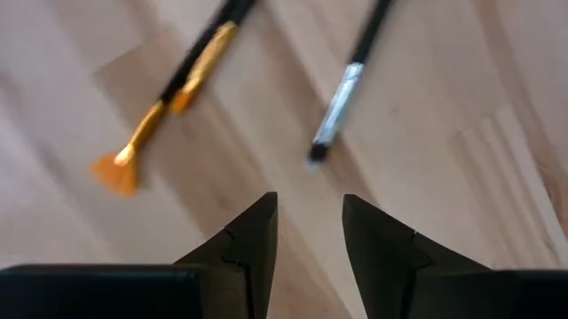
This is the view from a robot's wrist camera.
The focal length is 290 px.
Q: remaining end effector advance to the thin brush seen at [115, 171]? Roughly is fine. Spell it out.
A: three centimetres
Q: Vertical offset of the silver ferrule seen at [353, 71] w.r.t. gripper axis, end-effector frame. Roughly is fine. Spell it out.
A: up five centimetres
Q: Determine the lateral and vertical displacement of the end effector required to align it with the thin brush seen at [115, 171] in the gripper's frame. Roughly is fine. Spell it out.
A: left nine centimetres and up zero centimetres
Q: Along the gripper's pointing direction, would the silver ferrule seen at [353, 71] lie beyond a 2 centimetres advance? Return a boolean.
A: true
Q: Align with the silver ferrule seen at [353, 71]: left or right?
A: right
